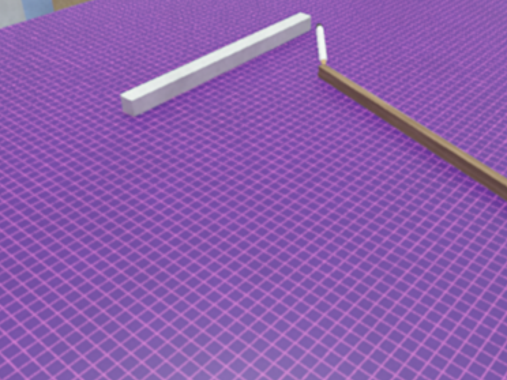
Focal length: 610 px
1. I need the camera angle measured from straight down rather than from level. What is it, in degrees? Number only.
53
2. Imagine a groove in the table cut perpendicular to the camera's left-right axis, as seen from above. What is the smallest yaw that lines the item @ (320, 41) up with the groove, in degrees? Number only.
3
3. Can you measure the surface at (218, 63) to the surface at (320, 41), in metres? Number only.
0.145
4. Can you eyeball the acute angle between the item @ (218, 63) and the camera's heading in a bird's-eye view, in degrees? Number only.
41
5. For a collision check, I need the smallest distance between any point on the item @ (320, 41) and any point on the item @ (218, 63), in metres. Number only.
0.008
